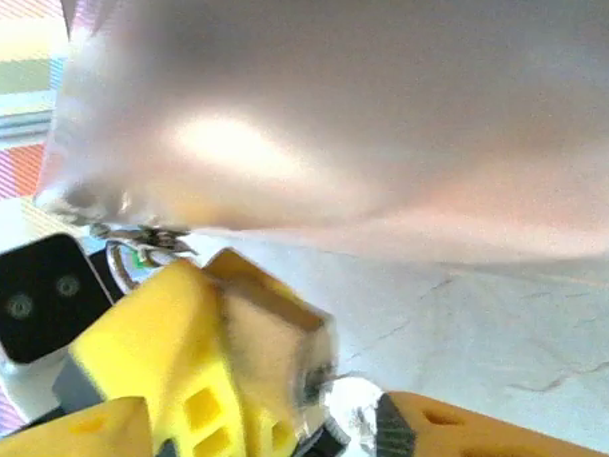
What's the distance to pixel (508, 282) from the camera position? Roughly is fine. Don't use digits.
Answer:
Twenty centimetres
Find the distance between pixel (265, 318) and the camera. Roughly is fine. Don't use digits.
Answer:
Eleven centimetres
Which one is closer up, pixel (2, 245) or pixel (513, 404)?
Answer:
Pixel (513, 404)
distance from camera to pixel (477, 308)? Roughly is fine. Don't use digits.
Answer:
Twenty-one centimetres
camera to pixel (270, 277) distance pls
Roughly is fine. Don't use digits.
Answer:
Twelve centimetres
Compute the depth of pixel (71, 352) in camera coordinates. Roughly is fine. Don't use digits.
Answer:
Twelve centimetres
